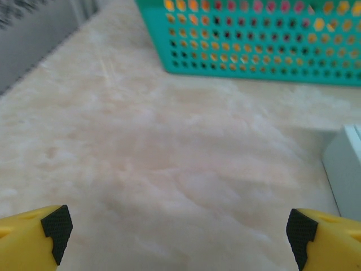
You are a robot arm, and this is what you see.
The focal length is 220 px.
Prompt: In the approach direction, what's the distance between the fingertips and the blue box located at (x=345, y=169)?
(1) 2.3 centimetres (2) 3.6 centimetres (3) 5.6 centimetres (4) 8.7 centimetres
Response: 3

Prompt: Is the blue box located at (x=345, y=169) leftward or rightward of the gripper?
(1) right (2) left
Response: 1

